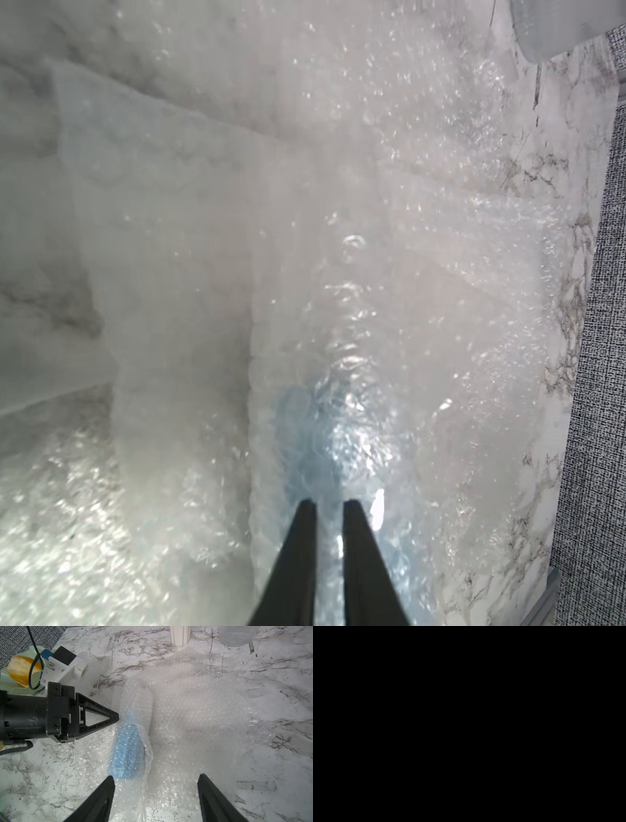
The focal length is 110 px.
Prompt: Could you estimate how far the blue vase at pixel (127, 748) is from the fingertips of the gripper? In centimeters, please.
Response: Approximately 11.6 cm

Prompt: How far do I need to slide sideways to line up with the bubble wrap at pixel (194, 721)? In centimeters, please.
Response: Right: 9.8 cm

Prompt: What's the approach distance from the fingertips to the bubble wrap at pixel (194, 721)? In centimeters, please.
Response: Approximately 16.8 cm

